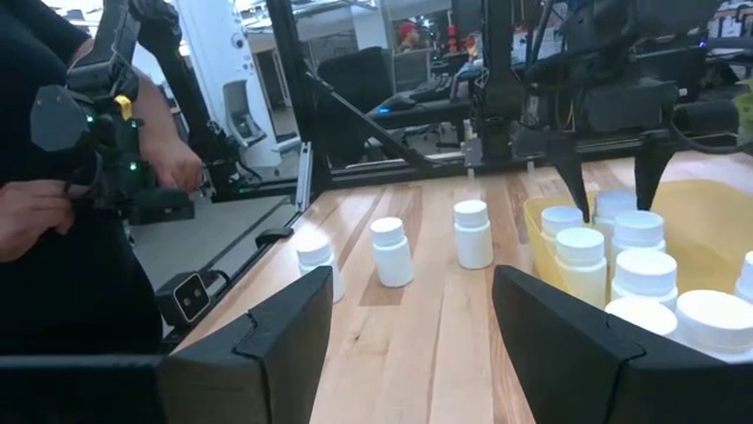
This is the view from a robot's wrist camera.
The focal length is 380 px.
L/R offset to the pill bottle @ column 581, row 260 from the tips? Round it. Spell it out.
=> right by sixteen centimetres
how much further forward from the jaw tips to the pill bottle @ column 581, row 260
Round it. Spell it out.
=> eighteen centimetres
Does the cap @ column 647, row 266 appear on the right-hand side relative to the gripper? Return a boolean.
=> true
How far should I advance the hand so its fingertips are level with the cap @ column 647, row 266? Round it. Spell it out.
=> fourteen centimetres
